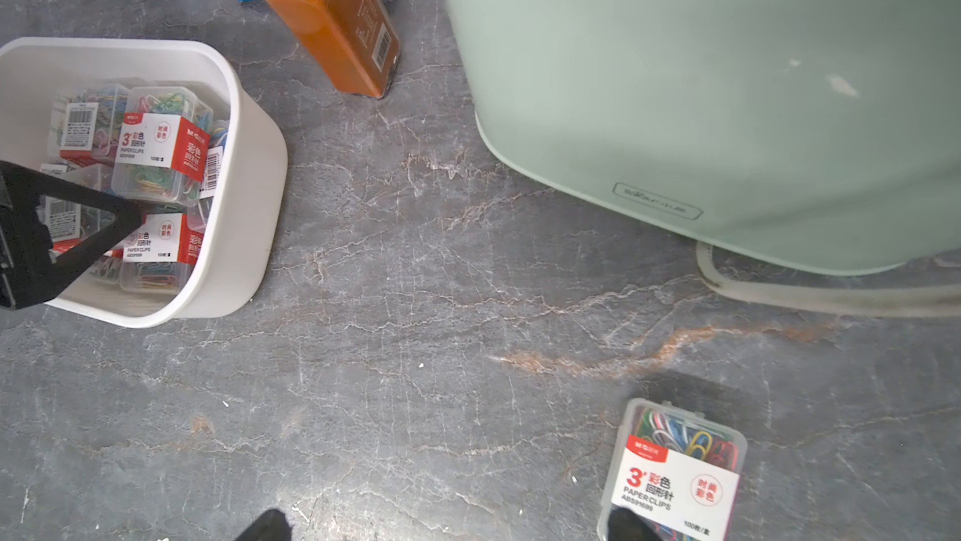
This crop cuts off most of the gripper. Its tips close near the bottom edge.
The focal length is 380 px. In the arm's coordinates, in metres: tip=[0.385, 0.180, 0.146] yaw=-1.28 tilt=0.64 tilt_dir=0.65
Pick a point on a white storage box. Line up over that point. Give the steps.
White storage box: at (35, 67)
Spot straight below the gripper: (509, 425)
Gap right in the image: about -0.338 m
Gap up in the image: about 0.232 m
Image right, in the arm's axes = (cos(yaw), sin(yaw)) = (cos(-1.28), sin(-1.28)) = (0.287, -0.958)
Image up, in the arm's axes = (-sin(yaw), cos(yaw)) = (0.958, 0.287)
Move = gap right * image right + gap up * image up = -0.338 * (0.287, -0.958) + 0.232 * (0.958, 0.287) = (0.125, 0.390) m
New position = tip + move = (0.385, 0.180) + (0.125, 0.390) = (0.510, 0.570) m
Length of the move = sqrt(0.125^2 + 0.390^2) = 0.410 m
Already lined up (within 0.02 m)? 0.410 >= 0.02, so no
